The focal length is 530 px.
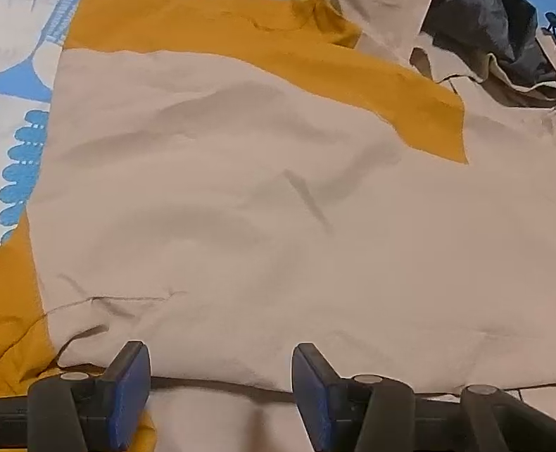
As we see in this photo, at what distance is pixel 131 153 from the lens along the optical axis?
25.1 cm

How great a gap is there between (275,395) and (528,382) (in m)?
0.140

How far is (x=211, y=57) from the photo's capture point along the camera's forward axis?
0.975 ft

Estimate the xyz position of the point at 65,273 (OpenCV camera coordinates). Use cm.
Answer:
(-8.9, 2.0, 21.0)

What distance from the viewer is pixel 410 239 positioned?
0.276 metres

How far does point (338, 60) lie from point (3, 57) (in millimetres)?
230

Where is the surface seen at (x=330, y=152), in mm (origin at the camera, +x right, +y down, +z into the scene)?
(29, -41, 290)

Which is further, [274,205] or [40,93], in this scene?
[40,93]

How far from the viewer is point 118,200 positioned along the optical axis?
234mm

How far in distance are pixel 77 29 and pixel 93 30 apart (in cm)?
1.2

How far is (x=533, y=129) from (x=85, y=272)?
0.351 m

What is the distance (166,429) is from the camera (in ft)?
0.674

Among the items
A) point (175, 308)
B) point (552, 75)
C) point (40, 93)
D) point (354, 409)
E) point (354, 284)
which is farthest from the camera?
point (552, 75)

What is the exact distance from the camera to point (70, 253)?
0.705 feet

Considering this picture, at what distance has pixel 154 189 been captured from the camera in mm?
241

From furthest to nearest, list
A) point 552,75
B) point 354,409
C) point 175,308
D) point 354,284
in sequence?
point 552,75
point 354,284
point 175,308
point 354,409

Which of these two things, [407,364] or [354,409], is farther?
[407,364]

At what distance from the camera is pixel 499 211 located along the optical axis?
0.307 meters

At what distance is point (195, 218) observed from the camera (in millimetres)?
238

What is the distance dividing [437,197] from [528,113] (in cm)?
17.0

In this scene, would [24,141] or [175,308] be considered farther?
[24,141]

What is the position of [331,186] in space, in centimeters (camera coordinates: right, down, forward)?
(2.8, -2.1, 27.7)

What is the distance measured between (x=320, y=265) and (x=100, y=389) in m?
0.162
